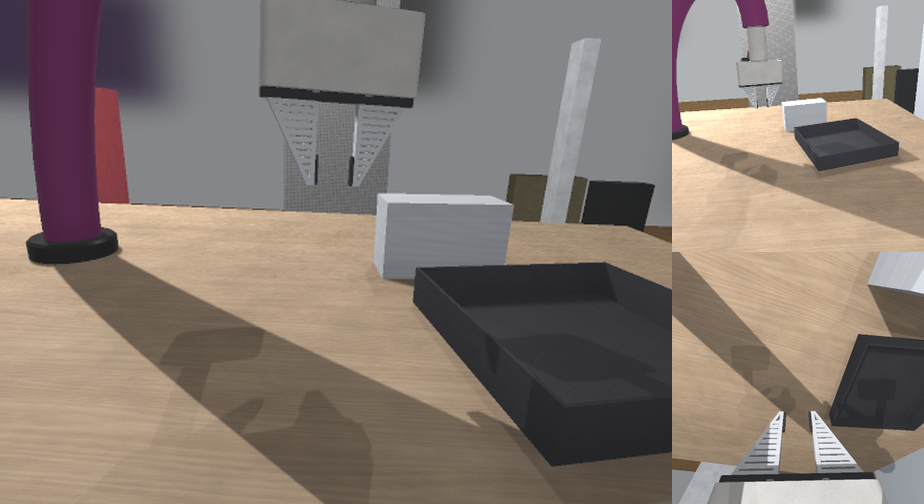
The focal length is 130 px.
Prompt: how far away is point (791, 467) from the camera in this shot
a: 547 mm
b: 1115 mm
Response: a

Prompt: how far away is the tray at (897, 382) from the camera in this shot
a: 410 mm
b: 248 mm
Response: b

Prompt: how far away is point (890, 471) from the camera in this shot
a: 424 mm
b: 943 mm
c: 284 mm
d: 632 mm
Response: d

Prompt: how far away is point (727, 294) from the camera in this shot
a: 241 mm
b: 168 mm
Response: b

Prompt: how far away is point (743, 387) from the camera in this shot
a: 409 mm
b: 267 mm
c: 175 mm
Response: b

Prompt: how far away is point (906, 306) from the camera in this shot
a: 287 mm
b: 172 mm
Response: b

